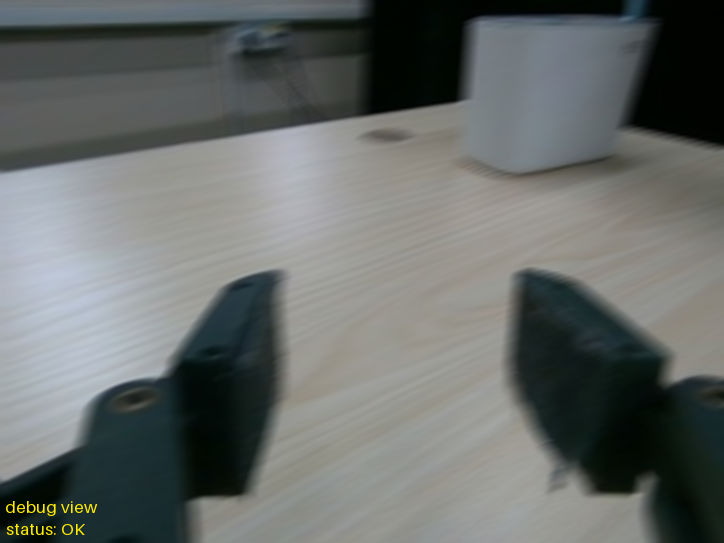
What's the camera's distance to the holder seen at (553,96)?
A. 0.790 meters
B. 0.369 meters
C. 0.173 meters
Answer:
B. 0.369 meters
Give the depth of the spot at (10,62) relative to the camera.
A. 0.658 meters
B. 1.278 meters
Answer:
B. 1.278 meters
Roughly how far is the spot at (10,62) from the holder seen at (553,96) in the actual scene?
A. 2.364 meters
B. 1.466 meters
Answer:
B. 1.466 meters
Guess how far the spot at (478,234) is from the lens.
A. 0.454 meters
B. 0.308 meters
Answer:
B. 0.308 meters
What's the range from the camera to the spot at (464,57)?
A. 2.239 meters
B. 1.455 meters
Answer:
B. 1.455 meters
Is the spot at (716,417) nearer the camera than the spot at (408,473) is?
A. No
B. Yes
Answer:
B. Yes
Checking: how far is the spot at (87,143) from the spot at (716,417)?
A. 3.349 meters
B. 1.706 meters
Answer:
B. 1.706 meters
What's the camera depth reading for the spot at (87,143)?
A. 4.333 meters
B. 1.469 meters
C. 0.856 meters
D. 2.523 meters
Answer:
B. 1.469 meters
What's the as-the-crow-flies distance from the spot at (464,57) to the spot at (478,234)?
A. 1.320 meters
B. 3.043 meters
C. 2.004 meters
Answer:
A. 1.320 meters
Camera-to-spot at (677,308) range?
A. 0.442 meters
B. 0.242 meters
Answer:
B. 0.242 meters
